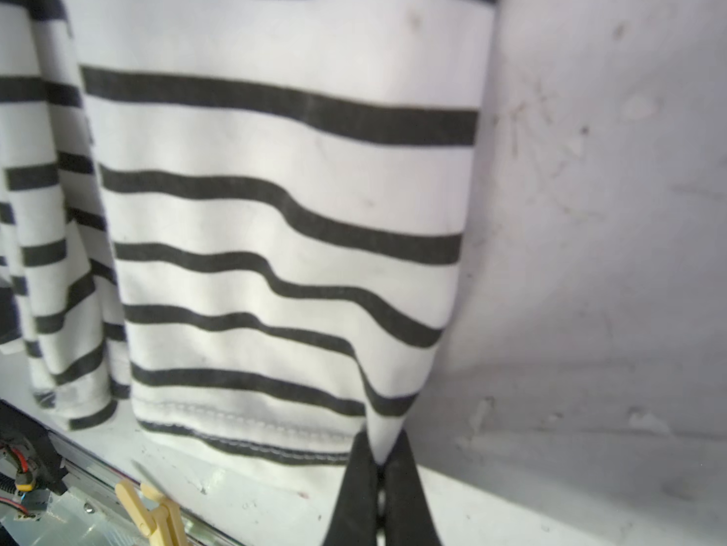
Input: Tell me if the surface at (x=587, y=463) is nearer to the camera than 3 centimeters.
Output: Nope.
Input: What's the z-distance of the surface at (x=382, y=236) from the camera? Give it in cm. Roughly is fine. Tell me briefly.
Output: That's 6 centimeters.
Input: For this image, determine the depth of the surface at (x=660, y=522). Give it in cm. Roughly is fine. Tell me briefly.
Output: About 7 centimeters.
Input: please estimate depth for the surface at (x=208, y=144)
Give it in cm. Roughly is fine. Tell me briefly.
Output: Its depth is about 7 centimeters.
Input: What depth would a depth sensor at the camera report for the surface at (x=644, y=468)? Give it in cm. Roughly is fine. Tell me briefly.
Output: It's roughly 7 centimeters from the lens.
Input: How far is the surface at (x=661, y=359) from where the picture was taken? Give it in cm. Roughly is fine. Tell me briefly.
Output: The surface at (x=661, y=359) sits about 6 centimeters away.
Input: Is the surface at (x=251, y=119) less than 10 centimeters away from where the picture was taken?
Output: Yep.
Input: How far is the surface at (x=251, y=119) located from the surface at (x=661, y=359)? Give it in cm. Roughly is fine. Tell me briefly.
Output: About 9 centimeters apart.
